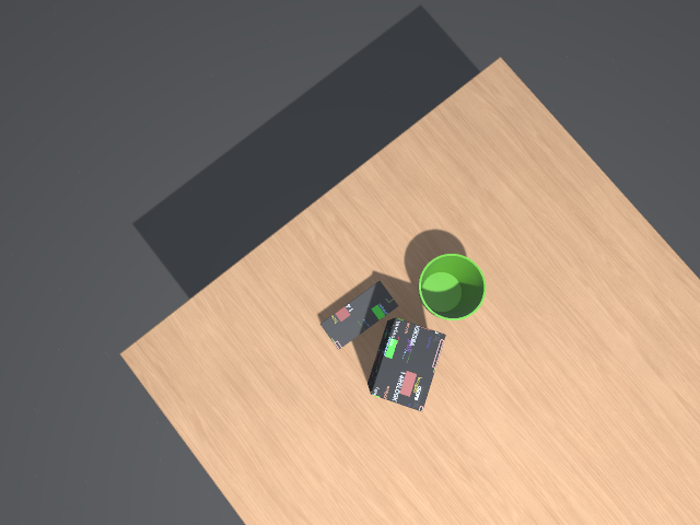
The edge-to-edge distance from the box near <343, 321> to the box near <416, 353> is 0.8 centimetres.
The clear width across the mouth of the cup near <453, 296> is 8.6 centimetres.
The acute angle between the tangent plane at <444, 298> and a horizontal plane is 0 deg.
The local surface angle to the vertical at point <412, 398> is 90 deg.
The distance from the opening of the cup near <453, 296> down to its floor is 8.9 centimetres.
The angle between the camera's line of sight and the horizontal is 82 deg.
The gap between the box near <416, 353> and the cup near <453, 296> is 2.2 centimetres.
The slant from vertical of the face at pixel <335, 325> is 90 deg.
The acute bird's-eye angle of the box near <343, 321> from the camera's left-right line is 36 deg.
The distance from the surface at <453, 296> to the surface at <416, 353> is 18.4 centimetres.
